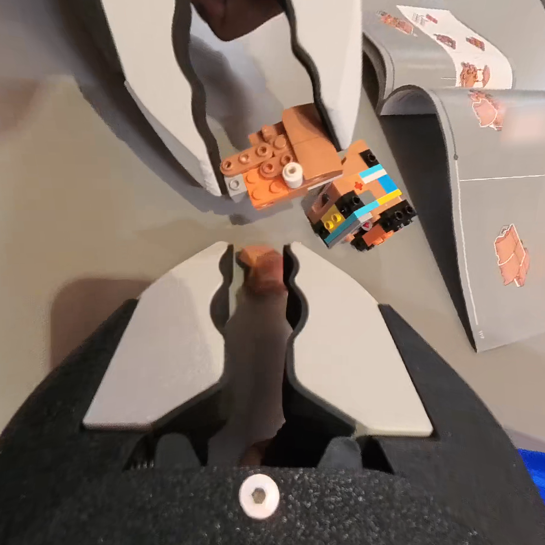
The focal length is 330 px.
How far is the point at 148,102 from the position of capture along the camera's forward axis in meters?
0.123

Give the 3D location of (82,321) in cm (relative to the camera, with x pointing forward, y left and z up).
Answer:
(13.6, 8.1, -2.1)

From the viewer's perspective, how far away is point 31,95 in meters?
0.160

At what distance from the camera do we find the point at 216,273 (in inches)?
4.16

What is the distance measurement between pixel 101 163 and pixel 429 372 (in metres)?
0.167

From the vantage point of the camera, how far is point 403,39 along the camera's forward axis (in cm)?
23.5

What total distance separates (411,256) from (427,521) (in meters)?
0.167

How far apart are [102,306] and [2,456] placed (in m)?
0.090

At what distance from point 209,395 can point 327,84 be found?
0.112 m

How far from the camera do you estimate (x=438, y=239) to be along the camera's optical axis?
0.687ft

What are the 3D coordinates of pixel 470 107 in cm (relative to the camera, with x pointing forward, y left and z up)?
(19.7, -11.6, 9.7)

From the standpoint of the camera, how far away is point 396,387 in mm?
73

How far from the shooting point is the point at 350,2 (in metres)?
0.109

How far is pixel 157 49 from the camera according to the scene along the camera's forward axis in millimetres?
116

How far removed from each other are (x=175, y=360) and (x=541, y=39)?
46.2 centimetres

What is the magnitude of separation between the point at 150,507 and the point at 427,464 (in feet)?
0.154

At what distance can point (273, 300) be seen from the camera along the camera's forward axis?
16.5 cm

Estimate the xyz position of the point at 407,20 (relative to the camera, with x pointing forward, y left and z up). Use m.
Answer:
(0.262, -0.107, 0.201)
